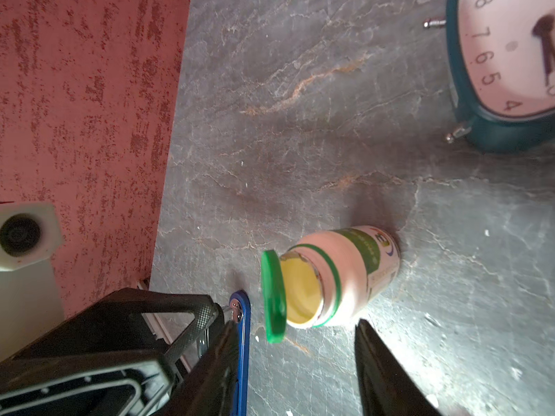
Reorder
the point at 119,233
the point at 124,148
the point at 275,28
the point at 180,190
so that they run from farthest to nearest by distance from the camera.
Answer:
the point at 119,233 → the point at 124,148 → the point at 180,190 → the point at 275,28

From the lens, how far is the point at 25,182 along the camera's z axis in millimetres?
409

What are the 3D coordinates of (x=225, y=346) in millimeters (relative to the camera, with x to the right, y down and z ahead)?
(-17, 44, 83)

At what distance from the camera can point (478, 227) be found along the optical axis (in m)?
0.146

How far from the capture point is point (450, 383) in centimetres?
15.9

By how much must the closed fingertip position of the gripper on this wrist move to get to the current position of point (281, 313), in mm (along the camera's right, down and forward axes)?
(-3, -4, 11)

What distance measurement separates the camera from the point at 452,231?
0.513 feet

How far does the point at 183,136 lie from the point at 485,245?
44.4 cm

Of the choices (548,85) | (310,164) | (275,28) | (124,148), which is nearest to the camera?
(548,85)

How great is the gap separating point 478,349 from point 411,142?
14.1 centimetres

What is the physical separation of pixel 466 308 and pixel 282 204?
18.2 centimetres

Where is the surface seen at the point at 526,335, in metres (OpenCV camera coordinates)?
(0.149, 0.072, 0.132)

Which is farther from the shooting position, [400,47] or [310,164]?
[310,164]

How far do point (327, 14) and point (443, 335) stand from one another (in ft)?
0.925

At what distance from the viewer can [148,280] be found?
0.602 m

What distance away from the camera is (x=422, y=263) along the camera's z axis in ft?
0.558

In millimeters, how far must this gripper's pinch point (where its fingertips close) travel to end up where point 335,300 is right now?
34

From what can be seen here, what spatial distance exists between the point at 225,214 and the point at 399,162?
9.48 inches

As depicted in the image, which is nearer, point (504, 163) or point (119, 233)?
point (504, 163)

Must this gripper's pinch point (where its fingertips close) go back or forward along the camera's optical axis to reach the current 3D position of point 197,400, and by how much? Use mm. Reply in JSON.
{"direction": "back", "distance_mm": 31}

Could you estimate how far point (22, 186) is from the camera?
16.07 inches

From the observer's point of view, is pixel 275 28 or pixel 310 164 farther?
pixel 275 28

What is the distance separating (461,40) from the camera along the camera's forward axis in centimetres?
10.7

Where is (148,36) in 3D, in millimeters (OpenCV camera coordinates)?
(-240, -304, 451)

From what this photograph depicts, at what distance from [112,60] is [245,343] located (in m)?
0.493

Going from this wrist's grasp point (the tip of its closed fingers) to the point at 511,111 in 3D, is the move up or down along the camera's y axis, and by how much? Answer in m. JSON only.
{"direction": "up", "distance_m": 0.089}

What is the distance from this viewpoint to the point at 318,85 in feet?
0.765
